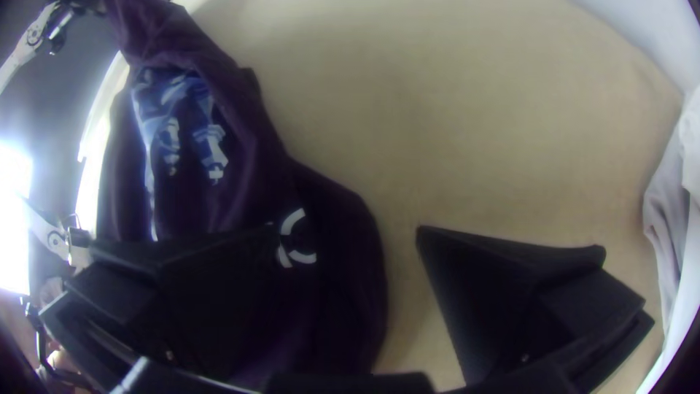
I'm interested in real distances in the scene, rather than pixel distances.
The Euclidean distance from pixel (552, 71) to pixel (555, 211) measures 3.7 inches.
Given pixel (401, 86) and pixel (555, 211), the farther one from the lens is pixel (401, 86).
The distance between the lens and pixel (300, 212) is 5.3 inches.
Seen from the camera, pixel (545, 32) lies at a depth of 5.0 inches.
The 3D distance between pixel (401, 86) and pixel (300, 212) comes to 3.9 inches.
